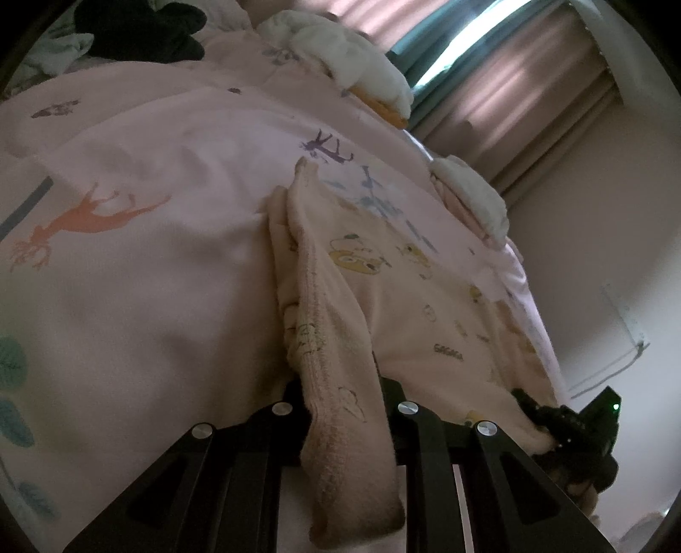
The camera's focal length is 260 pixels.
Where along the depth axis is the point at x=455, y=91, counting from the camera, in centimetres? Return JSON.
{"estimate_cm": 97.3}
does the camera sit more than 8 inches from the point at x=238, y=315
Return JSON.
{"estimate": false}
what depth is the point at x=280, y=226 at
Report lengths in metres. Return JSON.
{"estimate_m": 0.148}
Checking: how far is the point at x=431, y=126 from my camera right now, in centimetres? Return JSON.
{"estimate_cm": 113.8}
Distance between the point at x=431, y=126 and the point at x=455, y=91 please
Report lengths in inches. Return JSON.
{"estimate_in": 10.1}
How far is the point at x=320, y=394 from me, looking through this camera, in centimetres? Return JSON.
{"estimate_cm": 8.0}
